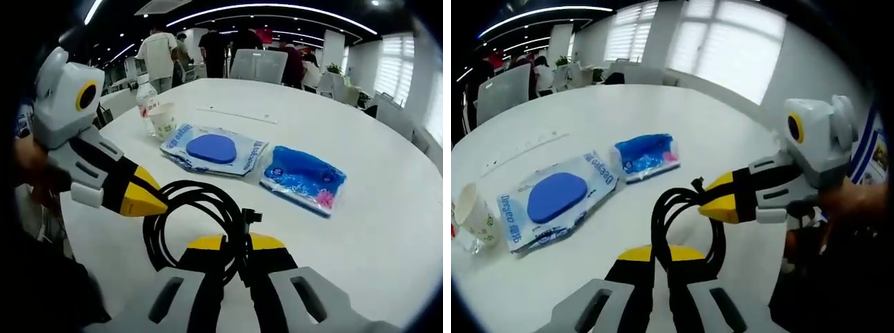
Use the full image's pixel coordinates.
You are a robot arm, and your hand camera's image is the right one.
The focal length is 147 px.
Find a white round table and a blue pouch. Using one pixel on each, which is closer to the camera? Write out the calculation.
White round table: at (714, 131), depth ~ 46.6 cm
Blue pouch: at (648, 156), depth ~ 27.5 cm
Comparison: 27.5 < 46.6
Closer: blue pouch
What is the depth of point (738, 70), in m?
1.357
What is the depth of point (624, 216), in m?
0.196
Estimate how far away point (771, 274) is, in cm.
15.9
